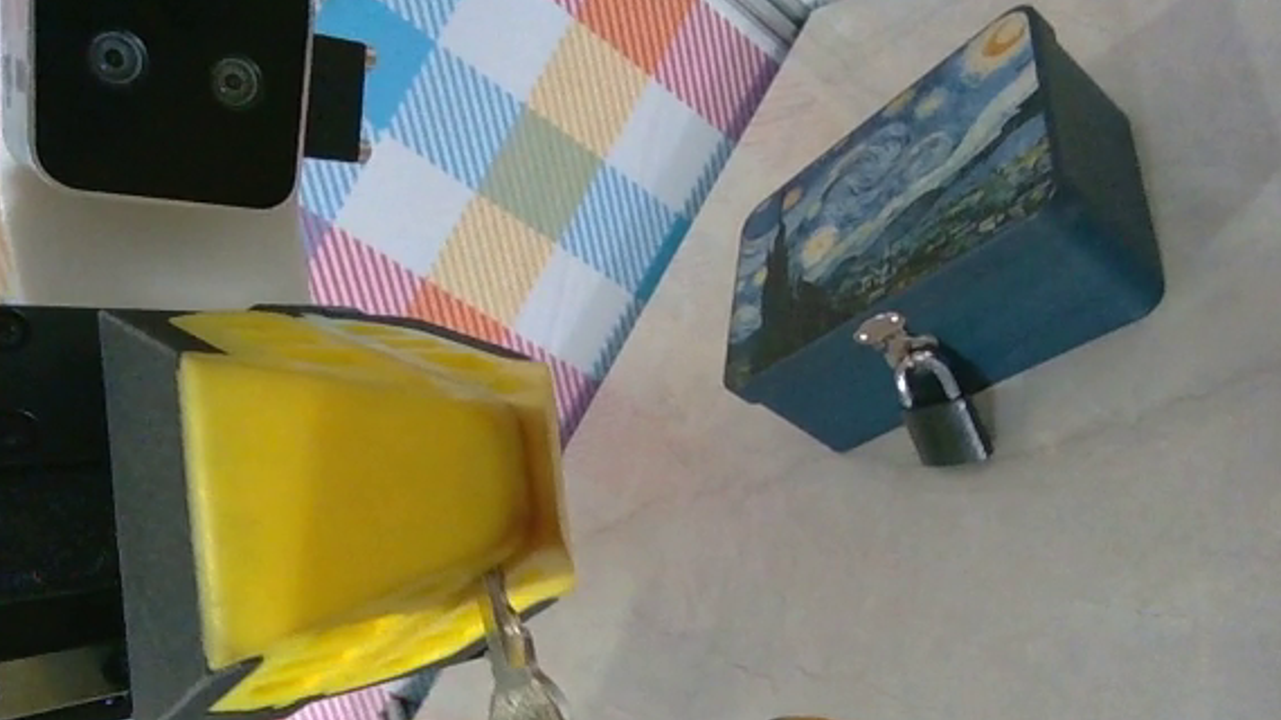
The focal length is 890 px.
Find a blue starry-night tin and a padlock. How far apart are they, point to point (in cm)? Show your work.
Blue starry-night tin: at (939, 210), depth ≈ 35.1 cm
Padlock: at (942, 417), depth ≈ 36.9 cm
Offset across the image ≈ 8.2 cm
Depth offset = 36.9 − 35.1 = 1.8 cm
Total distance = √(offset across the image² + depth offset²) = √(8.2² + 1.8²) = 8.4 cm
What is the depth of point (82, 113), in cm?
13.5
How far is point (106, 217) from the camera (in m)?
0.15
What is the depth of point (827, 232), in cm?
41.2
